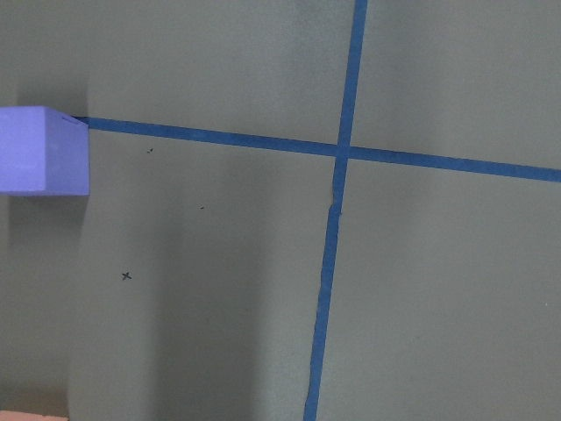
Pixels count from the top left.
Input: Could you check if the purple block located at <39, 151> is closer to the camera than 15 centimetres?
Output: No.
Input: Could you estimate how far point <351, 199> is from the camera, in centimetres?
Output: Approx. 33.3 centimetres.
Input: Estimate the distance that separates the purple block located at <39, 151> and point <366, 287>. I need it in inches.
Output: Approx. 10.4 inches.
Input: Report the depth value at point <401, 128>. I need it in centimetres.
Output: Approx. 33.2 centimetres.
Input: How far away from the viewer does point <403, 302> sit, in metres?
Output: Approx. 0.330 metres.
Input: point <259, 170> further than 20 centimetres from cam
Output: Yes.
